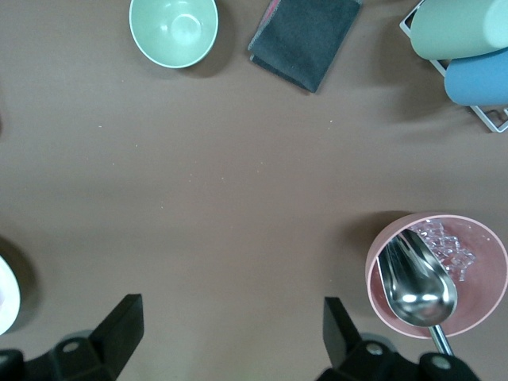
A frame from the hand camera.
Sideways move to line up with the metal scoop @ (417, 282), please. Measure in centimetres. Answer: 25.5 right
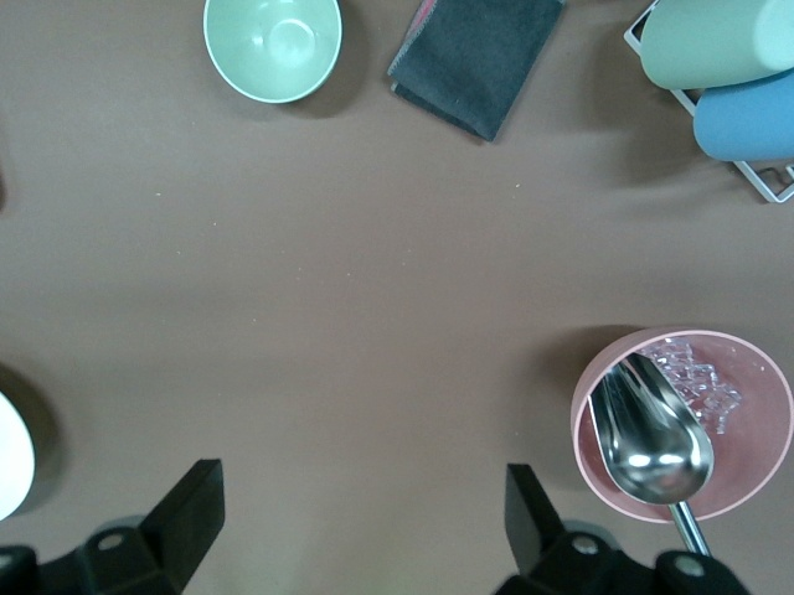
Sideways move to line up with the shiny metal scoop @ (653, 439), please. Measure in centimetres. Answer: 25.4 right
